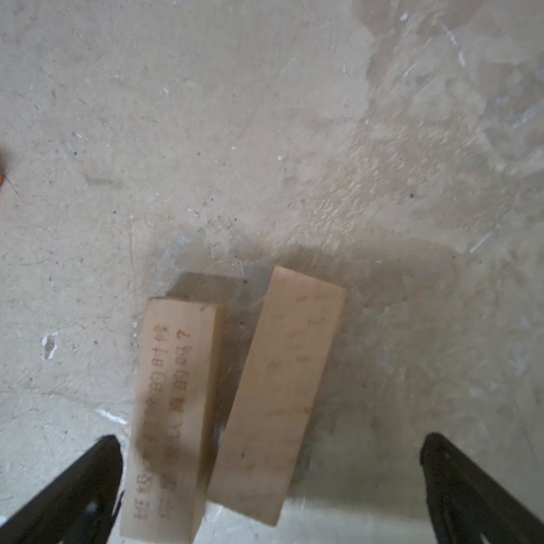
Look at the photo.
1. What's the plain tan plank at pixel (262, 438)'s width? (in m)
0.024 metres
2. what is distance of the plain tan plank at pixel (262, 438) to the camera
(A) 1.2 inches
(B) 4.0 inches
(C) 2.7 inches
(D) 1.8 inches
(B) 4.0 inches
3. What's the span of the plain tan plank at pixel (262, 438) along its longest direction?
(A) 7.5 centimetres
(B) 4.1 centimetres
(A) 7.5 centimetres
